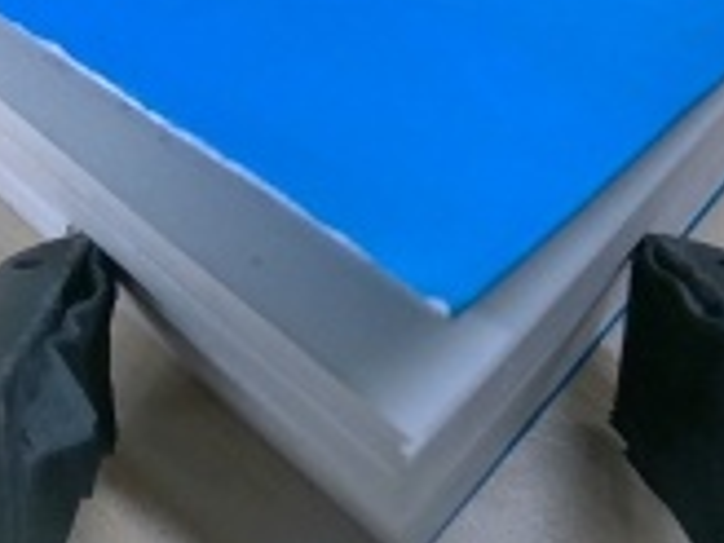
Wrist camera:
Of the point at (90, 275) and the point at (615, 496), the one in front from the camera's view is the point at (90, 275).
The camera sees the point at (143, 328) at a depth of 11.0 centimetres.
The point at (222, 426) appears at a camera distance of 11.0 centimetres.
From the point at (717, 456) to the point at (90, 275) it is 5.4 centimetres.
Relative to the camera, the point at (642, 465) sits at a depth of 10.3 centimetres.
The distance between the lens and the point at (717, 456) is 8.0 centimetres.
